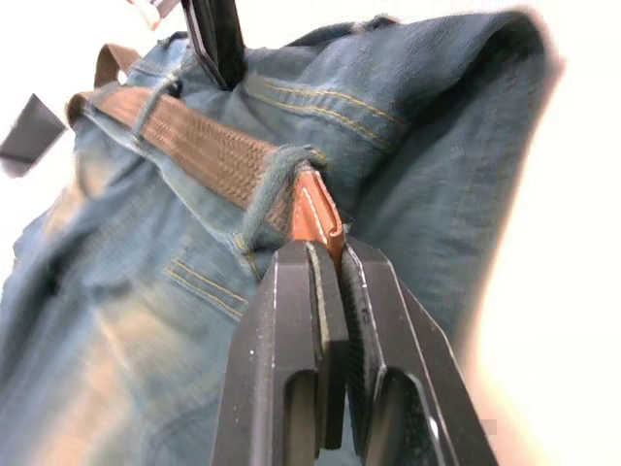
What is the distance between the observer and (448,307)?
0.388ft

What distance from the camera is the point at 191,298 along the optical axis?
15.4 centimetres

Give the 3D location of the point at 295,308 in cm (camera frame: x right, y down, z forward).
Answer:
(-0.3, 1.3, 6.3)

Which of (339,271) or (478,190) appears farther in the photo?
(478,190)

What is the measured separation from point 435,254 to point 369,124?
52mm

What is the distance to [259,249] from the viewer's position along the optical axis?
0.386ft

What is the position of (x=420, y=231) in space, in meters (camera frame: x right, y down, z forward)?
(0.036, 0.000, 0.127)

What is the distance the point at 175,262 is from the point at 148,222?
0.044 m

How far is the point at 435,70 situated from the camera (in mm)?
128

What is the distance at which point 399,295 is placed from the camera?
6.7cm

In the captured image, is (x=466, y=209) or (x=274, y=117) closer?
(x=466, y=209)

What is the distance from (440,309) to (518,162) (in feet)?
0.181

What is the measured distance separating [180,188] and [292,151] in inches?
3.07

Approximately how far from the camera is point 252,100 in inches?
8.53

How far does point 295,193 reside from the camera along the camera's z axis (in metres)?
0.104

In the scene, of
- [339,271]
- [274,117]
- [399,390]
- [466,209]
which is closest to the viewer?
[399,390]

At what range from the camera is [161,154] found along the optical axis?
0.195 m

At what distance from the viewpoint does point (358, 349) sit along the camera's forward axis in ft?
0.214

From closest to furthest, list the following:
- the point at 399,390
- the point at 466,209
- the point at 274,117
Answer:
the point at 399,390, the point at 466,209, the point at 274,117

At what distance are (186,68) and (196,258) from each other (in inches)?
5.96

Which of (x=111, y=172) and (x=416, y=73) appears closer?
(x=416, y=73)

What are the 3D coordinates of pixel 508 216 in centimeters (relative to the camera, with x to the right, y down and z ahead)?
(6.3, -0.4, 12.1)
